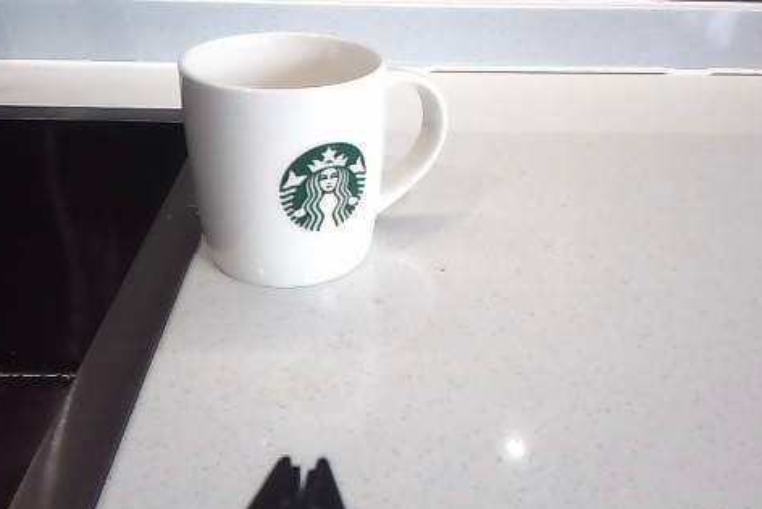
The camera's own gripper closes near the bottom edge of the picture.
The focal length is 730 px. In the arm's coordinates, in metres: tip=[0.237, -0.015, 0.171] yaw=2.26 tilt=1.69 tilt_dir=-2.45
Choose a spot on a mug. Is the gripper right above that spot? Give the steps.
Mug: pixel (304, 159)
Where the gripper would land: below the picture
Error right in the picture ≈ -0.022 m
Error up in the picture ≈ 0.189 m
Picture right, in the arm's axes = (cos(yaw), sin(yaw)) = (cos(2.26), sin(2.26)) = (-0.636, 0.772)
Picture up, in the arm's axes = (-sin(yaw), cos(yaw)) = (-0.772, -0.636)
Move = error right × picture right + error up × picture up = -0.022 × (-0.636, 0.772) + 0.189 × (-0.772, -0.636) = (-0.132, -0.137) m
New position = tip + move = (0.237, -0.015) + (-0.132, -0.137) = (0.105, -0.152) m
Distance to move = √((-0.132)² + (-0.137)²) = 0.190 m
Lined up (within 0.02 m)? 0.190 ≥ 0.02, so no
